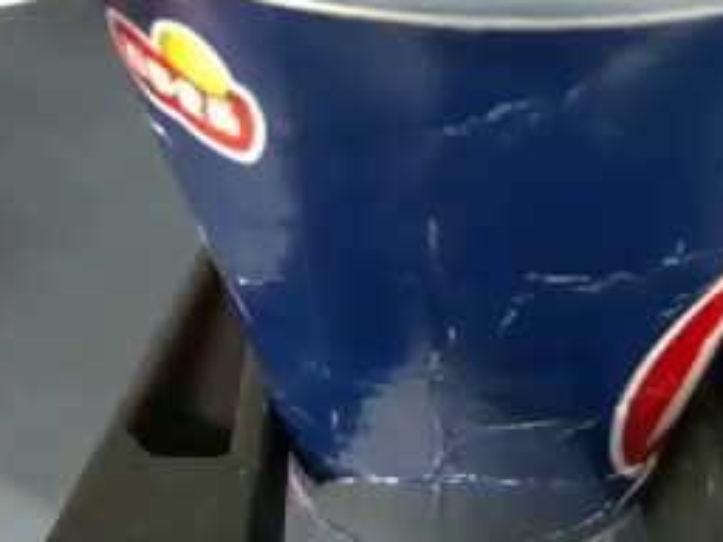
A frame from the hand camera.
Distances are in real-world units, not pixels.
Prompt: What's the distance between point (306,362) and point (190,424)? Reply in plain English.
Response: Roughly 21 millimetres in a straight line.

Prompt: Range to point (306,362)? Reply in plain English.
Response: About 75 millimetres.

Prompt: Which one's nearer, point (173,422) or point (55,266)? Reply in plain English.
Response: That would be point (173,422).

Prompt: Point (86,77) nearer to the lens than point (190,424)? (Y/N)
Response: N

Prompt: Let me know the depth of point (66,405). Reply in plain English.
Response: It's roughly 248 millimetres from the lens.

